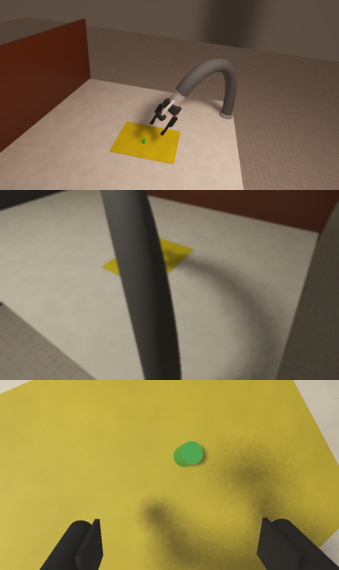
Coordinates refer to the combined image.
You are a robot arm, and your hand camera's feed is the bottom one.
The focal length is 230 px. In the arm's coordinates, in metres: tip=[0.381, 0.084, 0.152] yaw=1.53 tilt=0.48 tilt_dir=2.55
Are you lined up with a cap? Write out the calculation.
Cap: at (188, 454)
Where the gripper would land: (143, 518)
Gap right in the image: about 0.031 m
Gap up in the image: about 0.050 m
Image right, in the arm's axes = (cos(yaw), sin(yaw)) = (cos(1.53), sin(1.53)) = (0.041, 0.999)
Image up, in the arm's axes = (-sin(yaw), cos(yaw)) = (-0.999, 0.041)
Move = gap right * image right + gap up * image up = 0.031 * (0.041, 0.999) + 0.050 * (-0.999, 0.041) = (-0.049, 0.033) m
Target = tip + move = (0.381, 0.084) + (-0.049, 0.033) = (0.332, 0.117) m
Length of the move = sqrt((-0.049)^2 + 0.033^2) = 0.059 m
Lined up (within 0.02 m)? 0.059 >= 0.02, so no
